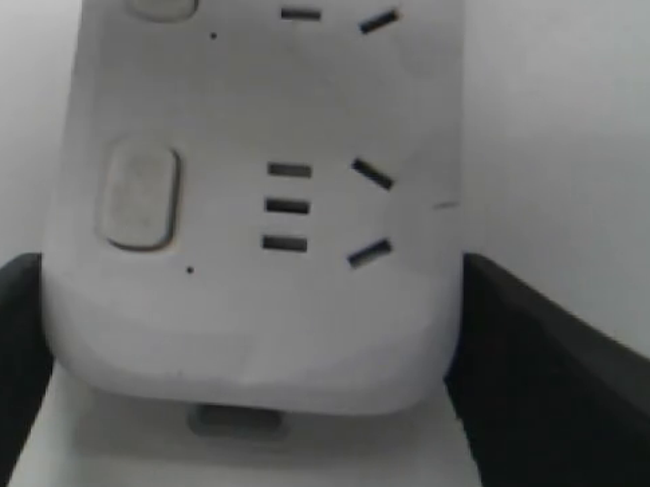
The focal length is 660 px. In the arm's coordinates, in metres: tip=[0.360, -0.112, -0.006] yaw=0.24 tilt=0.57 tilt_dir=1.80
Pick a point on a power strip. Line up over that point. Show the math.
Power strip: pixel (249, 317)
Where the gripper would land: (256, 328)
Offset right in the image ≈ -0.001 m
Offset up in the image ≈ 0.002 m
Image right, in the arm's axes = (cos(yaw), sin(yaw)) = (cos(0.24), sin(0.24)) = (0.971, 0.238)
Image up, in the arm's axes = (-sin(yaw), cos(yaw)) = (-0.238, 0.971)
Move = offset right × image right + offset up × image up = -0.001 × (0.971, 0.238) + 0.002 × (-0.238, 0.971) = (-0.001, 0.002) m
Target = tip + move = (0.360, -0.112) + (-0.001, 0.002) = (0.359, -0.110) m
Distance to move = √((-0.001)² + 0.002²) = 0.002 m
Lined up to begin with (within 0.02 m)? 0.002 < 0.02, so yes
